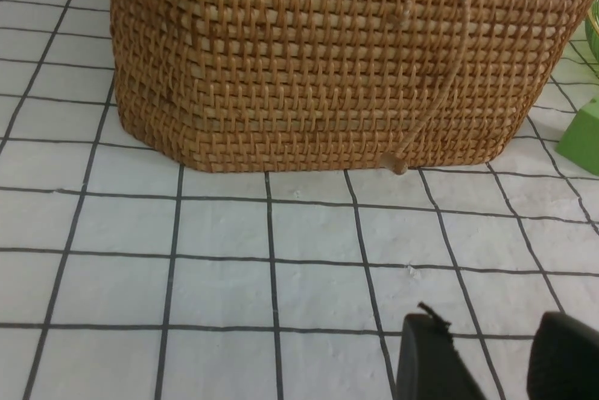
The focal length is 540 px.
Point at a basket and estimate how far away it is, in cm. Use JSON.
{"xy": [322, 81], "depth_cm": 26.9}
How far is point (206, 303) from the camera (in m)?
0.240
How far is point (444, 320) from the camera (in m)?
0.251
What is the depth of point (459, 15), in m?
0.258
